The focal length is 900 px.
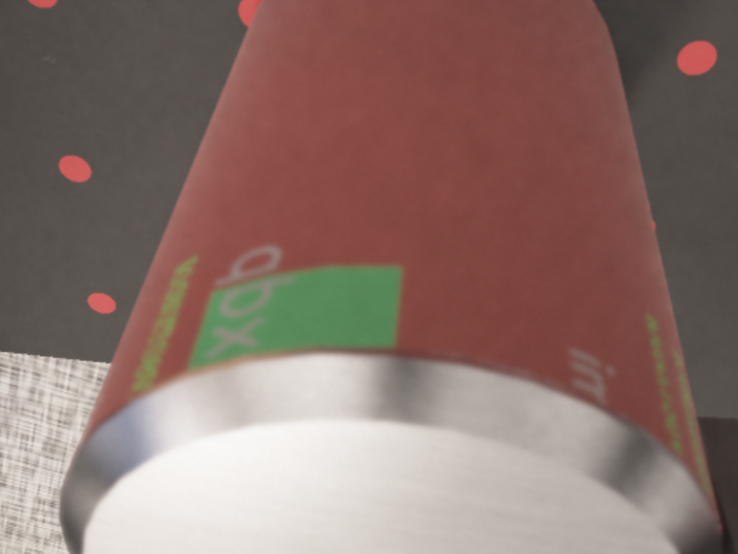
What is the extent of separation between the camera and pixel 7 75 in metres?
0.19

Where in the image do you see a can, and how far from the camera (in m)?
(405, 322), 0.081 m

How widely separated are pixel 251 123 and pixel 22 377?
0.17 metres

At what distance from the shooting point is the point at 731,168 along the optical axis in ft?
0.61

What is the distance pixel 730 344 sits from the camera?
220 millimetres

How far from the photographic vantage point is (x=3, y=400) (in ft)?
0.86

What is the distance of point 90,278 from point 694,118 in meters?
0.15

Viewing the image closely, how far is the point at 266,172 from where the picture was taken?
0.342 feet

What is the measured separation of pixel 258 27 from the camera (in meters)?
0.15

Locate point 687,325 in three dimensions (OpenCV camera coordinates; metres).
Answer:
(0.077, 0.012, 0.217)

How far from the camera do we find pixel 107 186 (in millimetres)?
205

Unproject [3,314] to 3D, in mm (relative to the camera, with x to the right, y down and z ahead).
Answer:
(-96, 10, 237)

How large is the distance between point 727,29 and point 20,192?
0.509 feet

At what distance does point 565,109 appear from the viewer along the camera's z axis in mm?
117

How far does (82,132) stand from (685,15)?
12.5 centimetres
